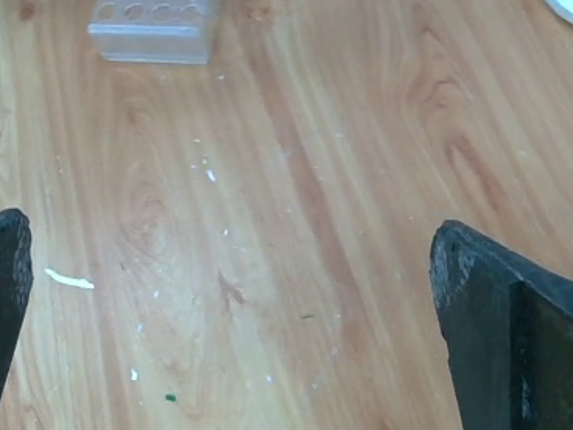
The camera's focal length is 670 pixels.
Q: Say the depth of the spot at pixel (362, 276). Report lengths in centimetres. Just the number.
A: 38.9
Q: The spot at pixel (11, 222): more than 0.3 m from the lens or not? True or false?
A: false
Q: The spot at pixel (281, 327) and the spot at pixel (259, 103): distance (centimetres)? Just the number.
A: 14.3
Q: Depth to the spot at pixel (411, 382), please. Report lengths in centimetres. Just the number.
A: 37.0
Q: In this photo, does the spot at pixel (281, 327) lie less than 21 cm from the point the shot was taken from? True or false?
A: false
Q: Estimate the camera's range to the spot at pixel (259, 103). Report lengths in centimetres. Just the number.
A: 43.0
